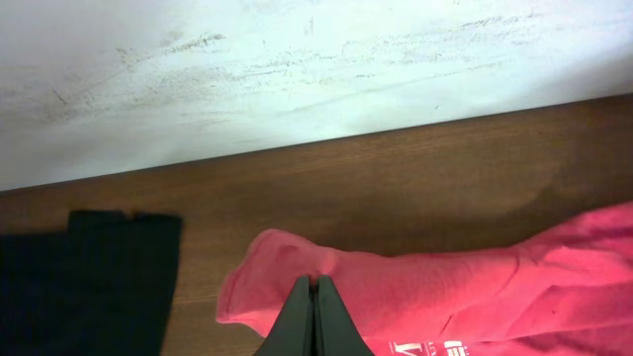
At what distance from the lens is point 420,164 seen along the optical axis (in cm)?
33.7

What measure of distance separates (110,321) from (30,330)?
0.253 feet

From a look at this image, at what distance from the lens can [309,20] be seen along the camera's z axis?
18.9cm

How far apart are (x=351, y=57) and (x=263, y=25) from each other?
0.068 meters

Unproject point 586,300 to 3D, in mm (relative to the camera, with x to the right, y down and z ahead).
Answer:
(227, 103, 269)

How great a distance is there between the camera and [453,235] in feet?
1.026

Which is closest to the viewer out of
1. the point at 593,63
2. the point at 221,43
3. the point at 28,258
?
the point at 221,43

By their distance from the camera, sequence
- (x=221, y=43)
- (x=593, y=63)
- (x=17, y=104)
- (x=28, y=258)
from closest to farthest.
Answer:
(x=221, y=43), (x=17, y=104), (x=593, y=63), (x=28, y=258)

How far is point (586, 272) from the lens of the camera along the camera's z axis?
10.48 inches

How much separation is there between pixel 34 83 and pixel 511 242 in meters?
0.404

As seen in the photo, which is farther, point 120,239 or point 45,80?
point 120,239

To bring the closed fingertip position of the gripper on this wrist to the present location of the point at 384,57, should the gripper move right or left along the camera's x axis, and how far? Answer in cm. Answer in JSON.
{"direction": "right", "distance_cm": 4.9}

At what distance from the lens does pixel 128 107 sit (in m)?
0.246

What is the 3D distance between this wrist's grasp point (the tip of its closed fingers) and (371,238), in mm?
231

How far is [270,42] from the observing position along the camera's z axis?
20.1 cm

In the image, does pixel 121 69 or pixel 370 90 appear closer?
pixel 121 69

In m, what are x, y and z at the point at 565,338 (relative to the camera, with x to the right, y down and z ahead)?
(0.211, 0.137, 0.271)

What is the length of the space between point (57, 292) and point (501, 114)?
1.626 ft

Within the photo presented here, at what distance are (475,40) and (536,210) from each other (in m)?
0.187

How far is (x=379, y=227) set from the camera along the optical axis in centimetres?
32.1

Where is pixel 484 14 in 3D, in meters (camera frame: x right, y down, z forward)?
(0.106, -0.105, 0.203)

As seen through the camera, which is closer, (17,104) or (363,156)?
(17,104)

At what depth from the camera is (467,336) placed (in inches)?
10.37

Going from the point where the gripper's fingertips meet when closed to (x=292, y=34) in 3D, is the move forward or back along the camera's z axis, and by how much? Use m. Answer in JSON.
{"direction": "forward", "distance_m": 0.102}

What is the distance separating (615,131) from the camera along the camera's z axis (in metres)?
0.331

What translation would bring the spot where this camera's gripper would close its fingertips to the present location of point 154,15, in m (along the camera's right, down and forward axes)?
(-0.086, -0.121, 0.075)

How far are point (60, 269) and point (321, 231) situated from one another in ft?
0.882
